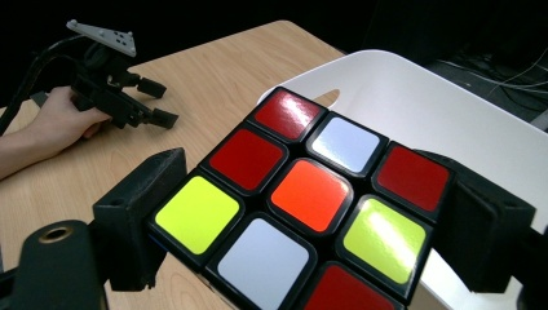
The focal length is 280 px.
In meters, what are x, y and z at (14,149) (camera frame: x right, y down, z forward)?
(-0.314, -0.007, 0.339)

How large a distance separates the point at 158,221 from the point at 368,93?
31.8 cm

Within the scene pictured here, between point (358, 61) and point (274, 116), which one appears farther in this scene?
point (358, 61)

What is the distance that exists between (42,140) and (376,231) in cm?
42.5

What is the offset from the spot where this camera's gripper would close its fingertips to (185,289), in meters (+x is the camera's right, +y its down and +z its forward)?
(-0.097, 0.129, 0.168)

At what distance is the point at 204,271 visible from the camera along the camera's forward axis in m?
0.061

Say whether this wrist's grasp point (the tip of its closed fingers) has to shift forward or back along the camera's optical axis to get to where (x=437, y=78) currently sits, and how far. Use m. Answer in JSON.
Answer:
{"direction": "forward", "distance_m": 0.161}

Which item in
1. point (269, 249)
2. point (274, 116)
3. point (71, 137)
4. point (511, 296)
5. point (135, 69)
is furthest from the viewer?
point (135, 69)

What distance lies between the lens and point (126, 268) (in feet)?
0.225

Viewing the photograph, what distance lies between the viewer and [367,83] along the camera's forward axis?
1.081 feet

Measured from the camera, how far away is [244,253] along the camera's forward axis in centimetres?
6.3

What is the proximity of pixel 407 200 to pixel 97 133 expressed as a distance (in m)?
0.455

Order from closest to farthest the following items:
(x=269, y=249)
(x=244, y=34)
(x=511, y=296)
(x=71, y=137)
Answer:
1. (x=269, y=249)
2. (x=511, y=296)
3. (x=71, y=137)
4. (x=244, y=34)

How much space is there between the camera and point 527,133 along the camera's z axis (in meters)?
0.234

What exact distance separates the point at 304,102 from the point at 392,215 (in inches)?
1.62

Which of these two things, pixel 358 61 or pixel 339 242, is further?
pixel 358 61

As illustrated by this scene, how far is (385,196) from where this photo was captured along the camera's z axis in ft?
0.231

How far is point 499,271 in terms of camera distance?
6.8 cm

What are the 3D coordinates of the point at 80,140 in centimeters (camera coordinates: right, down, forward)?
(-28.0, -2.1, 40.5)

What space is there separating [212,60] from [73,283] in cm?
54.8

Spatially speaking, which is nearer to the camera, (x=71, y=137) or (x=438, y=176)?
(x=438, y=176)

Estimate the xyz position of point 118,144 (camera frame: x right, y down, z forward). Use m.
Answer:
(-0.223, -0.016, 0.403)

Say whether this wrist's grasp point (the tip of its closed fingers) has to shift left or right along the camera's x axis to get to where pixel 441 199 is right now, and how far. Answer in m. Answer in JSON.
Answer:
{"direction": "right", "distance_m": 0.033}

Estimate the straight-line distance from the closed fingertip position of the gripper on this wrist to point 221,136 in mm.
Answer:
318

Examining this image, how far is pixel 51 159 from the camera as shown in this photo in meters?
0.381

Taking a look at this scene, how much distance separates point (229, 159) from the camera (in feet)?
0.249

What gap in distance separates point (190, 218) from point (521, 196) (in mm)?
312
